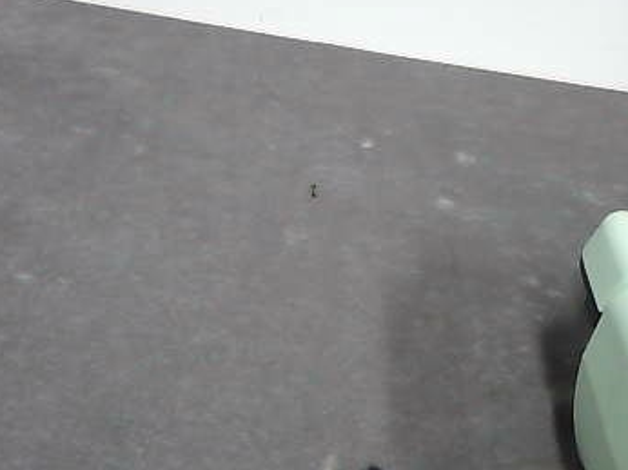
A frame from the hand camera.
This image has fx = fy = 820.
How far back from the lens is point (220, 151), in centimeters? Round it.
Close to 49 centimeters.
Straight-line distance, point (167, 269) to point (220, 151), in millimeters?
133 millimeters or so.
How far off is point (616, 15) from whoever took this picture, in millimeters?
Estimated at 675 millimeters.
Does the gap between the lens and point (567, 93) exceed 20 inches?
Yep
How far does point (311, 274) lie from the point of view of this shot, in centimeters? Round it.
Maybe 39 centimeters.
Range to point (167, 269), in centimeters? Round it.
I'd say 38 centimeters.
